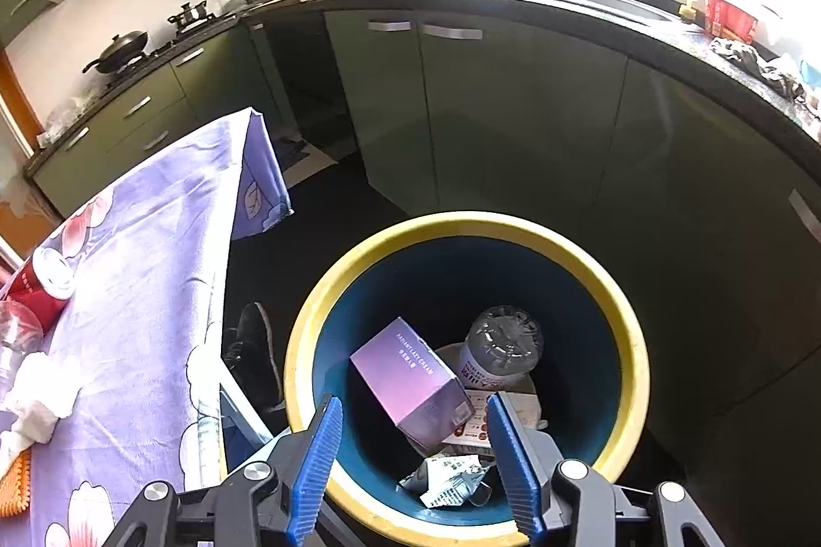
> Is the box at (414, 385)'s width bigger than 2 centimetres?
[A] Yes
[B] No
[A] Yes
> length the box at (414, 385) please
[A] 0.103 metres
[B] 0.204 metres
[A] 0.103 metres
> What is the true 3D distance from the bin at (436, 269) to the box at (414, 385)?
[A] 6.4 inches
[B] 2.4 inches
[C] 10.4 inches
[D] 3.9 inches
[D] 3.9 inches
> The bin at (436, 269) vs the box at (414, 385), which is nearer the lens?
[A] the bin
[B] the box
[B] the box
